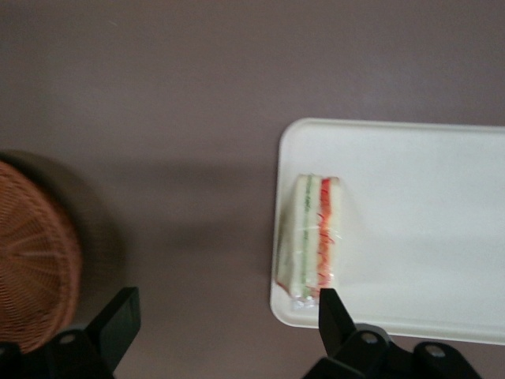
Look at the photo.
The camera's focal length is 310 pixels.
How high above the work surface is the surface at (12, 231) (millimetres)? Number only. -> 18
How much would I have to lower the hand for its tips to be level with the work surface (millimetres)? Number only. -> 227
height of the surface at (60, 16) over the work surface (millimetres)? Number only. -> 0
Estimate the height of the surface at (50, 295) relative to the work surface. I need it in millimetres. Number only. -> 18
